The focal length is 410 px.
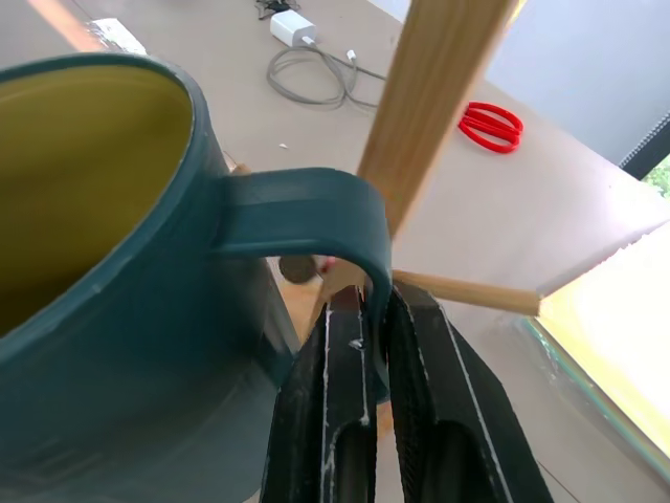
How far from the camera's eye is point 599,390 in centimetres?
27.6

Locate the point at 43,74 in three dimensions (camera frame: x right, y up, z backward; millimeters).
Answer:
(-64, 40, -91)

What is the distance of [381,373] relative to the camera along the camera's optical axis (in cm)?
9.3

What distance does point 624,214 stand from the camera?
42.1 centimetres

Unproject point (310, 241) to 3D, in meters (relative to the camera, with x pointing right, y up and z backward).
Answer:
(-0.003, 0.002, -0.073)

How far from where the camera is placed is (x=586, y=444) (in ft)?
0.846

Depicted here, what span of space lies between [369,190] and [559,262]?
1.106 ft

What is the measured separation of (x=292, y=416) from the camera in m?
0.062

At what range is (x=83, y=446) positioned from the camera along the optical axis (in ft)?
0.227

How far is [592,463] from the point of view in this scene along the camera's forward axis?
0.252m

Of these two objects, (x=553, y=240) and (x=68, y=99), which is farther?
(x=553, y=240)

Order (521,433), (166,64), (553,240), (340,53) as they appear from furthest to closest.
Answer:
(340,53)
(553,240)
(166,64)
(521,433)

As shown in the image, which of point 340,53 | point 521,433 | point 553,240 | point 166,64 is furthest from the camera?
point 340,53

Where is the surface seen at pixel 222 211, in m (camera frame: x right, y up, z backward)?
(-0.020, 0.008, -0.078)

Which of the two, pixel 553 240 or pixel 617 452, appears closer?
pixel 617 452

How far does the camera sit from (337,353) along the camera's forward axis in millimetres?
70

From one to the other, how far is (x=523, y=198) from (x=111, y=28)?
18.59 inches

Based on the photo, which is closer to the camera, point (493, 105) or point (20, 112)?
point (20, 112)

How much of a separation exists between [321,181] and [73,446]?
6.4 centimetres

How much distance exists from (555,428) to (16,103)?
1.024 feet

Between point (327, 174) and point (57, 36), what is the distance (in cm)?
47.9

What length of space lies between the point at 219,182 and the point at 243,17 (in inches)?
20.77

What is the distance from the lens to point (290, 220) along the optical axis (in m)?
0.076
